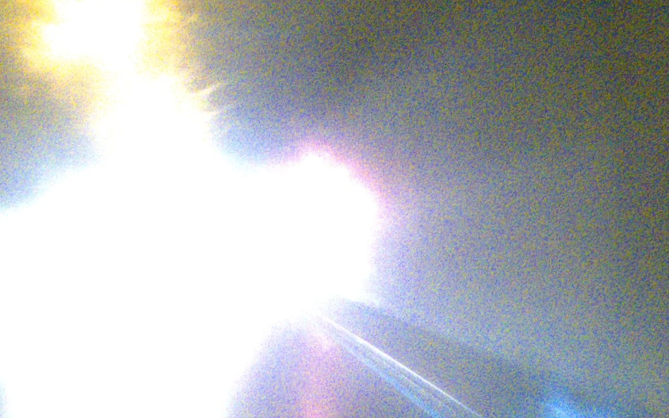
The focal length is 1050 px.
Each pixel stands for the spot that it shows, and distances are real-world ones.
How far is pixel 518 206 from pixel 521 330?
1.55 metres

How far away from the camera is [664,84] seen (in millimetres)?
9336

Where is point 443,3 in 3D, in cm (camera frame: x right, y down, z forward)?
(152, -275, 1502)

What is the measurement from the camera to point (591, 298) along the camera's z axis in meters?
10.9

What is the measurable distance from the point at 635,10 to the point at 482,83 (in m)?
5.27

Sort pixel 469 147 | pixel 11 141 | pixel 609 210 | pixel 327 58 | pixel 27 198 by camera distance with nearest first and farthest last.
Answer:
1. pixel 609 210
2. pixel 469 147
3. pixel 327 58
4. pixel 11 141
5. pixel 27 198

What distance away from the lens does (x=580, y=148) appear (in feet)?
38.2

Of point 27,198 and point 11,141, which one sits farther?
point 27,198

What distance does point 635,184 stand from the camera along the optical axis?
10.2m

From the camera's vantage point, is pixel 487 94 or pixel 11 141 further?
pixel 11 141

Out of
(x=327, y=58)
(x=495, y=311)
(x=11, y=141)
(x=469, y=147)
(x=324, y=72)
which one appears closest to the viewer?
(x=495, y=311)

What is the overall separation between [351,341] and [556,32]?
285 inches

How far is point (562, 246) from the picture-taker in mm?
12102

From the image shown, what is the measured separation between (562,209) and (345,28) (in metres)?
7.25

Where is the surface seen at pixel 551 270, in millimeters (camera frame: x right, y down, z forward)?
(2495, 682, 12339)

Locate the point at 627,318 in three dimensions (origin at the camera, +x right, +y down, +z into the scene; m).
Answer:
(2.72, 0.98, 10.00)

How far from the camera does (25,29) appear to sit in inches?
719

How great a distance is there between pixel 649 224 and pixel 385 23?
836 cm

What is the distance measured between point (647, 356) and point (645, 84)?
91.2 inches

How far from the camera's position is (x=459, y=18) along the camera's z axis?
1482cm

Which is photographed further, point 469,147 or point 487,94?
point 469,147

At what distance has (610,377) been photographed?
1022 centimetres

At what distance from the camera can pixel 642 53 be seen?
383 inches
